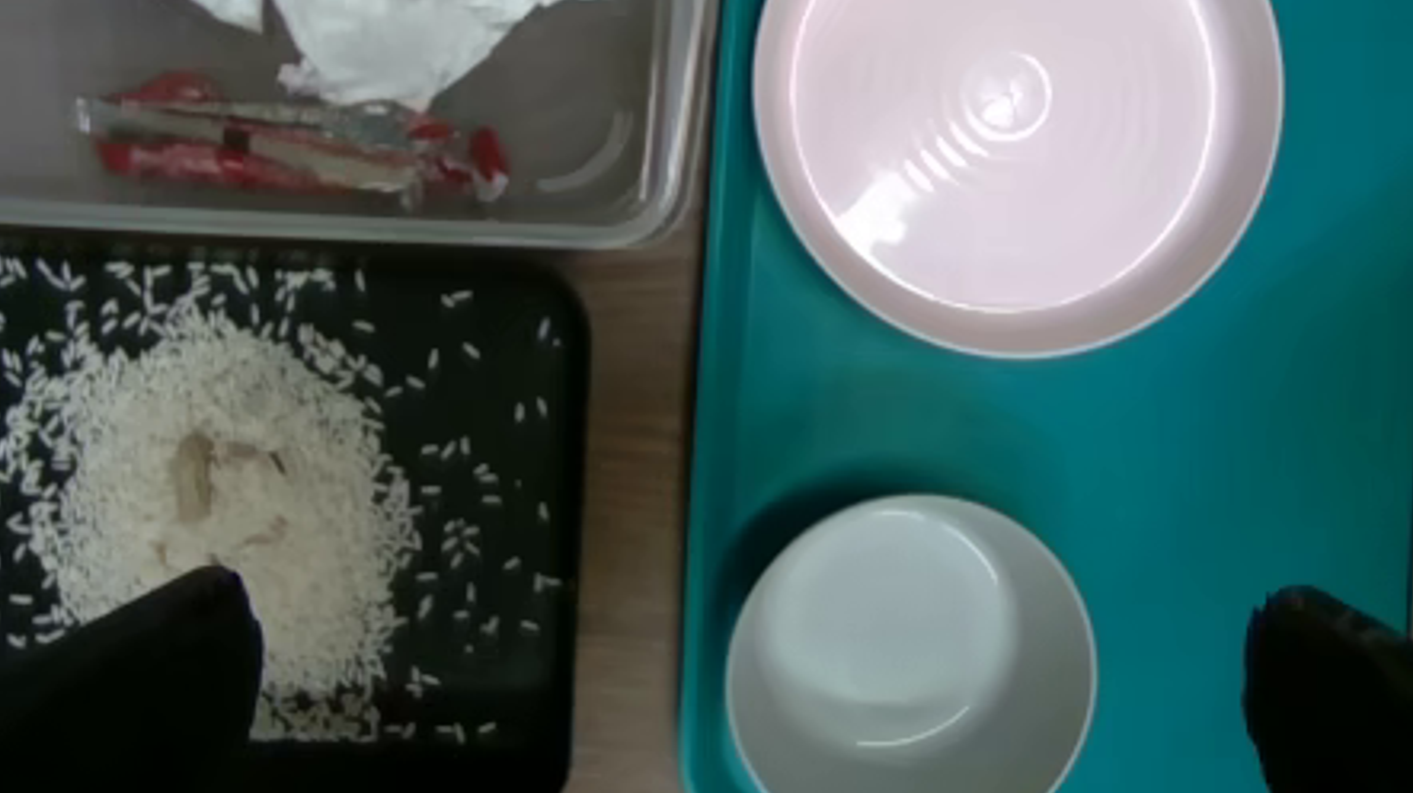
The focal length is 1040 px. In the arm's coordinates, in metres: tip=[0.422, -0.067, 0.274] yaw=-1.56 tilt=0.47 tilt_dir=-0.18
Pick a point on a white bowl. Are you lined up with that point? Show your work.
White bowl: at (915, 641)
Where the gripper would land: (681, 357)
Offset right in the picture ≈ 0.085 m
Offset up in the picture ≈ -0.102 m
Picture right, in the arm's axes = (cos(yaw), sin(yaw)) = (cos(-1.56), sin(-1.56)) = (0.011, -1.000)
Picture up, in the arm's axes = (-sin(yaw), cos(yaw)) = (1.000, 0.011)
Move = offset right × picture right + offset up × picture up = 0.085 × (0.011, -1.000) + (-0.102) × (1.000, 0.011) = (-0.101, -0.086) m
New position = tip + move = (0.422, -0.067) + (-0.101, -0.086) = (0.321, -0.153) m
Distance to move = √((-0.101)² + (-0.086)²) = 0.133 m
Lined up (within 0.02 m)? 0.133 ≥ 0.02, so no
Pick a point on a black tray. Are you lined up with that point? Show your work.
Black tray: at (429, 781)
Where the gripper would land: (681, 357)
Offset right in the picture ≈ -0.088 m
Offset up in the picture ≈ -0.150 m
Picture right, in the arm's axes = (cos(yaw), sin(yaw)) = (cos(-1.56), sin(-1.56)) = (0.011, -1.000)
Picture up, in the arm's axes = (-sin(yaw), cos(yaw)) = (1.000, 0.011)
Move = offset right × picture right + offset up × picture up = -0.088 × (0.011, -1.000) + (-0.150) × (1.000, 0.011) = (-0.151, 0.086) m
New position = tip + move = (0.422, -0.067) + (-0.151, 0.086) = (0.271, 0.019) m
Distance to move = √((-0.151)² + 0.086²) = 0.174 m
Lined up (within 0.02 m)? 0.174 ≥ 0.02, so no
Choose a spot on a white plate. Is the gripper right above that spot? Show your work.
White plate: at (1021, 39)
Where the gripper would land: (681, 357)
Offset right in the picture ≈ 0.121 m
Offset up in the picture ≈ 0.117 m
Picture right, in the arm's axes = (cos(yaw), sin(yaw)) = (cos(-1.56), sin(-1.56)) = (0.011, -1.000)
Picture up, in the arm's axes = (-sin(yaw), cos(yaw)) = (1.000, 0.011)
Move = offset right × picture right + offset up × picture up = 0.121 × (0.011, -1.000) + 0.117 × (1.000, 0.011) = (0.118, -0.120) m
New position = tip + move = (0.422, -0.067) + (0.118, -0.120) = (0.540, -0.187) m
Distance to move = √(0.118² + (-0.120)²) = 0.168 m
Lined up (within 0.02 m)? 0.168 ≥ 0.02, so no
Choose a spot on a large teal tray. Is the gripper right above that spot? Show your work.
Large teal tray: at (1197, 452)
Where the gripper would land: (681, 357)
Offset right in the picture ≈ 0.193 m
Offset up in the picture ≈ -0.035 m
Picture right, in the arm's axes = (cos(yaw), sin(yaw)) = (cos(-1.56), sin(-1.56)) = (0.011, -1.000)
Picture up, in the arm's axes = (-sin(yaw), cos(yaw)) = (1.000, 0.011)
Move = offset right × picture right + offset up × picture up = 0.193 × (0.011, -1.000) + (-0.035) × (1.000, 0.011) = (-0.033, -0.193) m
New position = tip + move = (0.422, -0.067) + (-0.033, -0.193) = (0.389, -0.260) m
Distance to move = √((-0.033)² + (-0.193)²) = 0.196 m
Lined up (within 0.02 m)? 0.196 ≥ 0.02, so no
